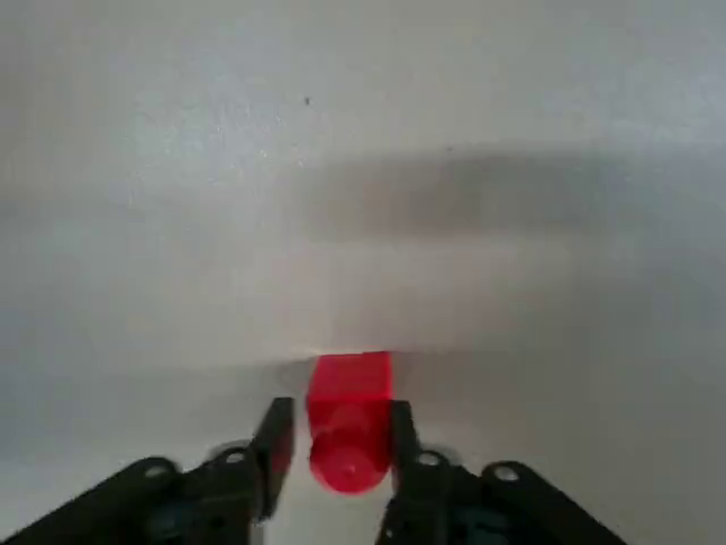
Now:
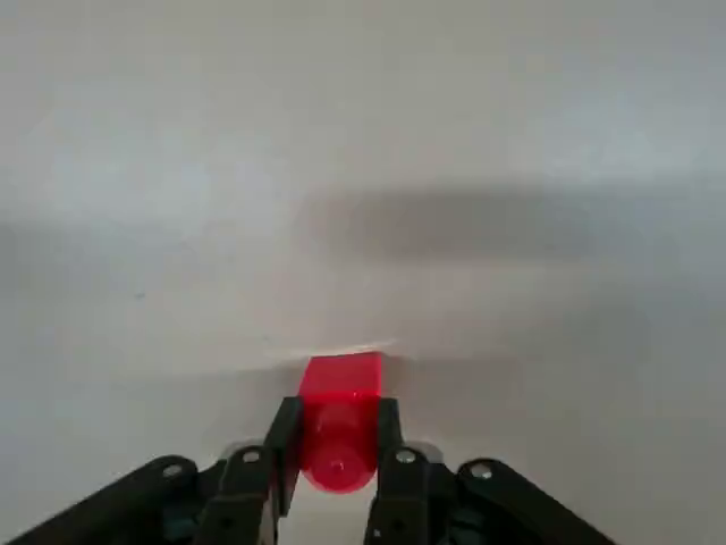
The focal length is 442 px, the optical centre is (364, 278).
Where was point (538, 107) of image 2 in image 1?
out of view
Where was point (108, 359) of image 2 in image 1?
[273, 179]
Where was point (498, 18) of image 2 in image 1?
out of view
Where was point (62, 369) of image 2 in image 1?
[220, 192]
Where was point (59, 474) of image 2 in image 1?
[215, 316]
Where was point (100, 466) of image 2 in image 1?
[260, 306]
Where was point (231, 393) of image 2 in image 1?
[414, 217]
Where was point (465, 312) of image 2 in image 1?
[698, 113]
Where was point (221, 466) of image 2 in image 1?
on the gripper
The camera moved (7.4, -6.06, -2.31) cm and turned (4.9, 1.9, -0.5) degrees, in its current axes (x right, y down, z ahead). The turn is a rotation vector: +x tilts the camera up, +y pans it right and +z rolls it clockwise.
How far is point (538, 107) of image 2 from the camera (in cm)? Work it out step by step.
Same point in image 1: out of view, so can't triangulate
Depth by eye ≈ 18.0 cm
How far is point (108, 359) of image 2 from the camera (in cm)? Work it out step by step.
Same point in image 1: (273, 179)
Lens distortion: small
With the camera's turn undone = (273, 179) rotated by (-4.9, -1.9, 0.5) degrees = (260, 217)
Shift in x = 260 - 108 = 152 px
Pixels from centre = 260 - 364 = -104 px
Depth = (focal length · move right - pixels from centre · move ahead) / shift = (442 · 7.4 - (-104) · (-2.31)) / 152 = (3270.8 - 240.24) / 152 = 3030.56 / 152 = 19.9 cm
